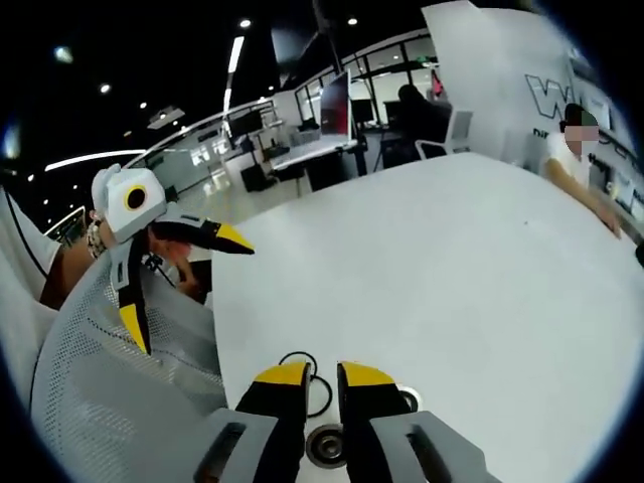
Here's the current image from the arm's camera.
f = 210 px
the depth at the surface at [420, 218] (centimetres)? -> That's 37.5 centimetres.
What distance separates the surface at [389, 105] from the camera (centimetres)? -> The camera is 265.5 centimetres from the surface at [389, 105].
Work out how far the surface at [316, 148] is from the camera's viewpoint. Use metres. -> 0.621 metres from the camera.
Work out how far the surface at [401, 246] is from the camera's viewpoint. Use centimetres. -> Roughly 32.2 centimetres.
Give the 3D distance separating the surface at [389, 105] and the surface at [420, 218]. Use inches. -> That's roughly 134.1 inches.
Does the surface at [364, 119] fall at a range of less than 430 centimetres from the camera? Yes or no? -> yes
